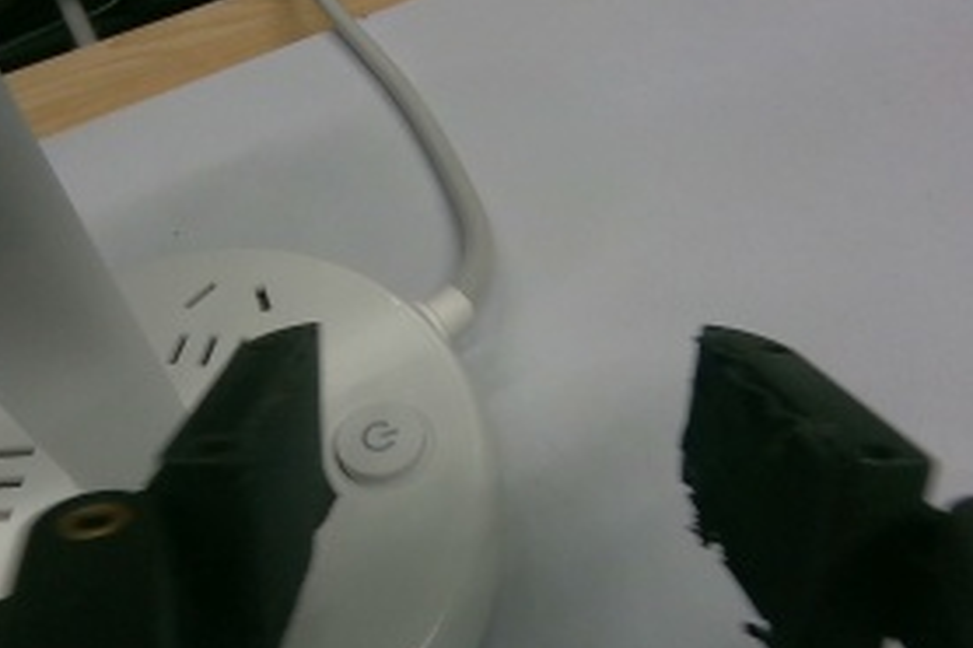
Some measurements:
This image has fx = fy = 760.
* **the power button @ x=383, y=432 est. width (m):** 0.015
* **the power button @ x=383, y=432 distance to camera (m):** 0.135
